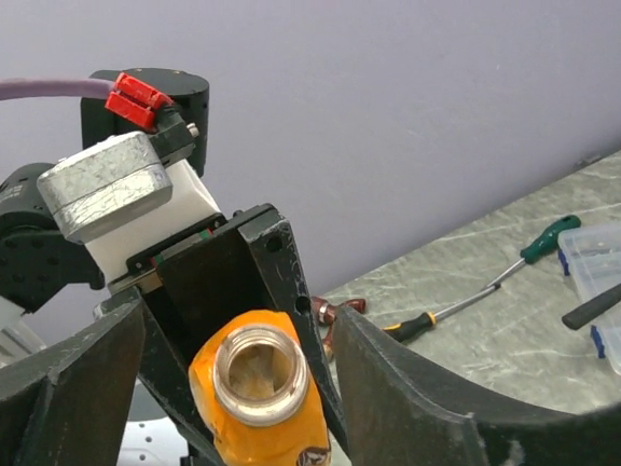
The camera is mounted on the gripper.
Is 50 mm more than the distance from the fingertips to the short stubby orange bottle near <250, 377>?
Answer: Yes
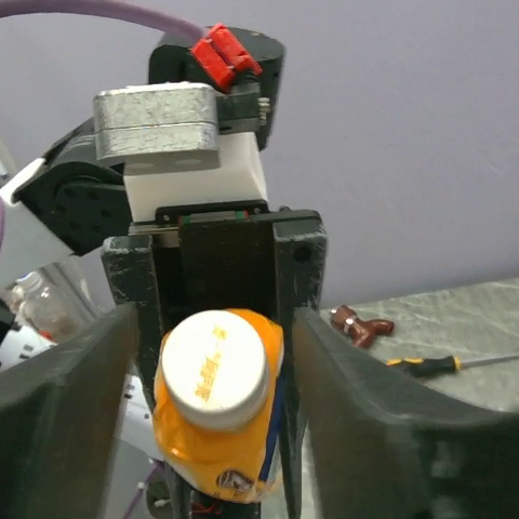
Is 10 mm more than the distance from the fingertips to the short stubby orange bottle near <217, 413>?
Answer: No
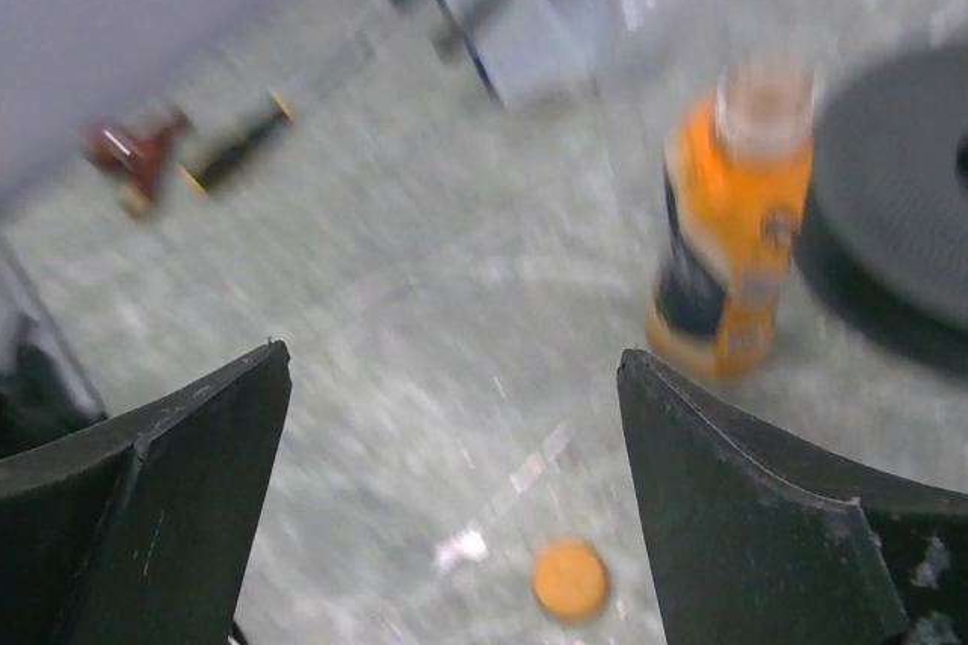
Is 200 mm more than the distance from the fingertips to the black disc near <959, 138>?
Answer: No
